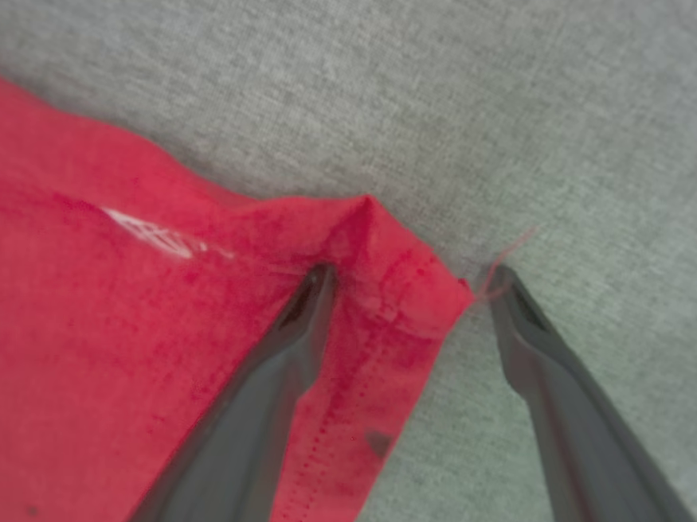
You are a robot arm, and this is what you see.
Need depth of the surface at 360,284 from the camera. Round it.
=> 9 centimetres
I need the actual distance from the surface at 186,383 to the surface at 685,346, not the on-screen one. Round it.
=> 13 centimetres
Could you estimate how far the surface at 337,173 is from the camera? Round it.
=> 9 centimetres
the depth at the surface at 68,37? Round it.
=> 8 centimetres
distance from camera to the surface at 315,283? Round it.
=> 9 centimetres
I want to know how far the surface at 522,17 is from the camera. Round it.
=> 8 centimetres
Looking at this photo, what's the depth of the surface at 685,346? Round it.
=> 10 centimetres
